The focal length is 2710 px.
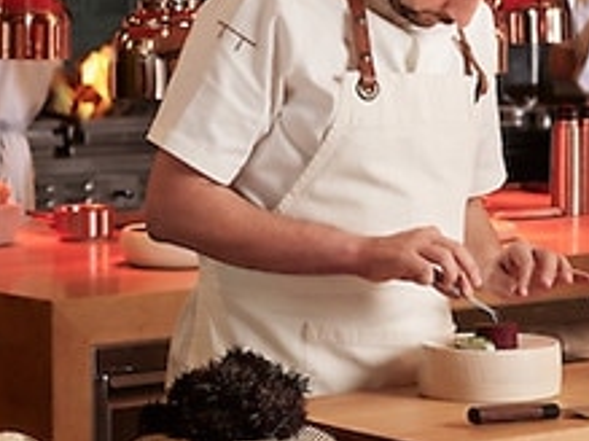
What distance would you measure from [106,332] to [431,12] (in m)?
1.34

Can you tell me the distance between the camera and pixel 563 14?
700 cm

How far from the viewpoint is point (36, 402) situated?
5.33 meters

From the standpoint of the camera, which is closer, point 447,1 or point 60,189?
point 447,1

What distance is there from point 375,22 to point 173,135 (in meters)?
0.42

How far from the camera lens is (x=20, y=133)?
27.1 feet

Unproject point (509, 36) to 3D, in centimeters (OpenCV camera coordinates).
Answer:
(54, -46, 675)

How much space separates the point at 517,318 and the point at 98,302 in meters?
1.04

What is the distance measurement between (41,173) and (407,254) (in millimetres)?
5484

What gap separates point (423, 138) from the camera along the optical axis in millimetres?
4467

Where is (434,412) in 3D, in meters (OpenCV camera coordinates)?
(0.20, 0.27, 3.88)

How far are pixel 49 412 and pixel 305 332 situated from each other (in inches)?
41.0

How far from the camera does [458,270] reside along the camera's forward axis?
154 inches

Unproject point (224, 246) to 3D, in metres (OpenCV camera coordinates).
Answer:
(-0.11, 0.04, 4.16)

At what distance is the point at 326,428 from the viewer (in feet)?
12.4

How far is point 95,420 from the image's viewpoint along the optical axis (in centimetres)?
532

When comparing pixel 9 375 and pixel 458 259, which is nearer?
pixel 458 259

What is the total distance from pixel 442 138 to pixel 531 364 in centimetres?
70

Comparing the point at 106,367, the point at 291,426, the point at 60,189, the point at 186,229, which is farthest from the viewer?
the point at 60,189

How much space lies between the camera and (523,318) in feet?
19.4

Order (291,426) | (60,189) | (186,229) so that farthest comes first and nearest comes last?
(60,189) > (186,229) > (291,426)

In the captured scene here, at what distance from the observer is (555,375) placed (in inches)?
156

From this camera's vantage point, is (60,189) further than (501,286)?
Yes
